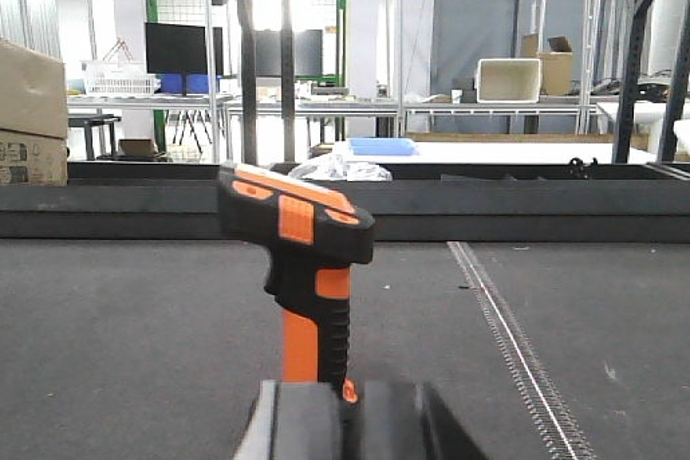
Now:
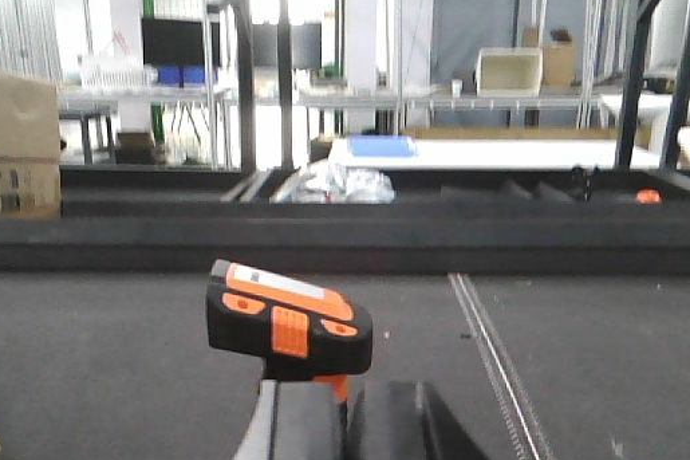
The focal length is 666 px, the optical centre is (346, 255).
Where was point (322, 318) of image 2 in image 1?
[326, 208]
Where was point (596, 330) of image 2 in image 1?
[592, 283]
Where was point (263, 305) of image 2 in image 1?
[270, 193]
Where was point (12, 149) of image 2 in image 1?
[21, 123]
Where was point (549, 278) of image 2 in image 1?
[546, 244]
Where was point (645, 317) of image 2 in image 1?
[639, 273]
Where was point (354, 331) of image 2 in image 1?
[356, 221]
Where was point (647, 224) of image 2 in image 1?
[642, 190]
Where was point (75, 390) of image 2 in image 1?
[85, 328]
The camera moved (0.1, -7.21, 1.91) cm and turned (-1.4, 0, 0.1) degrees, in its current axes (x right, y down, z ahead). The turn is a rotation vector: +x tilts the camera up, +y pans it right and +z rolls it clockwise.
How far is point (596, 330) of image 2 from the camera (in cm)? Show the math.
Match in image 1: (592, 283)
Lens distortion: small
With the camera's turn undone = (592, 283) rotated by (1.4, 0, -0.1) degrees = (592, 266)
Shift in y = 266 - 330 = -64 px
Pixels from centre = 266 - 255 = 11 px
Depth = (focal length * move down - pixels from centre * move ahead) / shift = (666 * (-7.21) - 11 * 1.91) / (-64) = (-4801.86 - 21.01) / (-64) = -4822.87 / (-64) = 75.4 cm
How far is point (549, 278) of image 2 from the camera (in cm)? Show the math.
Match in image 1: (546, 244)
Lens distortion: small
With the camera's turn undone = (546, 244) rotated by (1.4, 0, -0.1) degrees = (546, 227)
Shift in y = 227 - 278 = -51 px
Pixels from centre = 227 - 255 = -28 px
Depth = (focal length * move down - pixels from centre * move ahead) / shift = (666 * (-7.21) - (-28) * 1.91) / (-51) = (-4801.86 - (-53.48)) / (-51) = -4748.38 / (-51) = 93.1 cm
